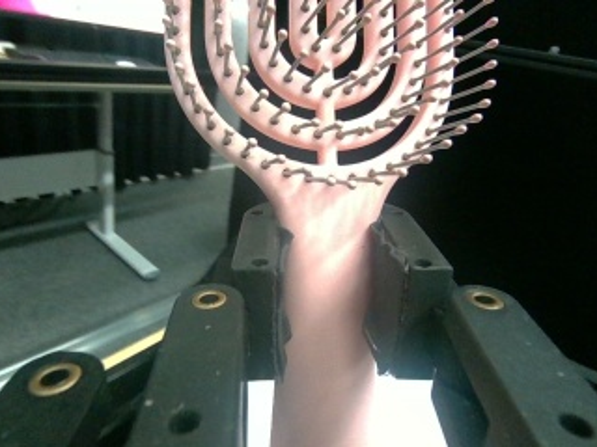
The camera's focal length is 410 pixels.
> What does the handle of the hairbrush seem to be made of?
Plastic
> What distance is there between the surface at (562, 311) and the brush at (329, 270)? (Unit: m) Just the number.
0.908
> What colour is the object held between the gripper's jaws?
Pink
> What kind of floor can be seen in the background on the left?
It looks like a grey carpeted floor.
> Is it the case that the surface at (347, 410) is closer to the camera than the surface at (53, 205)? True or false?
true
